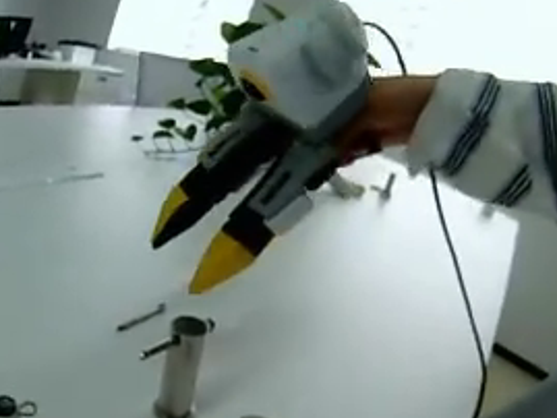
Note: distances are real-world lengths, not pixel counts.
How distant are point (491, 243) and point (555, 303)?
136.7 centimetres

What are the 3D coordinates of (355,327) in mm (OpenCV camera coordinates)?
(73, 112, 403)

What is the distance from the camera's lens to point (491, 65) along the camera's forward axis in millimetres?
2203

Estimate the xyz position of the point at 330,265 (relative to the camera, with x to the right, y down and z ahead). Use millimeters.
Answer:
(64, 70, 537)

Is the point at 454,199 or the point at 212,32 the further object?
the point at 212,32

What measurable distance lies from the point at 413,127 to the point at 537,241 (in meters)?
2.180

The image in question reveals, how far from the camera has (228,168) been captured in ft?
1.007

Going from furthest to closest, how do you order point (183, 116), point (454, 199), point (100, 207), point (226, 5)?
point (226, 5) > point (454, 199) > point (183, 116) > point (100, 207)

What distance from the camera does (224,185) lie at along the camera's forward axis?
31.0 cm

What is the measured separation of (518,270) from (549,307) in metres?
0.271

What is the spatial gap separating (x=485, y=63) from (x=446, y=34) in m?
0.289

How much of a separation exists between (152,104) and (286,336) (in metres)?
1.547

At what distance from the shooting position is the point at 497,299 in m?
0.630

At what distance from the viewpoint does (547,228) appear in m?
2.014

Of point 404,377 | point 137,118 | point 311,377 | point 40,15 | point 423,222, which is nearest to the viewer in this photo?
point 311,377

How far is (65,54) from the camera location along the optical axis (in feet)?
11.044

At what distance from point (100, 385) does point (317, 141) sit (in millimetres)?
204

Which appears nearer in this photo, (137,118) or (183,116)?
(137,118)

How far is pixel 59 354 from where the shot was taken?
0.830 feet

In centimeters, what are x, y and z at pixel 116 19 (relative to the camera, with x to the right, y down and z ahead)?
(-159.2, -197.4, 392.9)

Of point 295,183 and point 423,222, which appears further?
point 423,222

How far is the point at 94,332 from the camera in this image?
0.287 meters

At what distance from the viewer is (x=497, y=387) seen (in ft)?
5.969
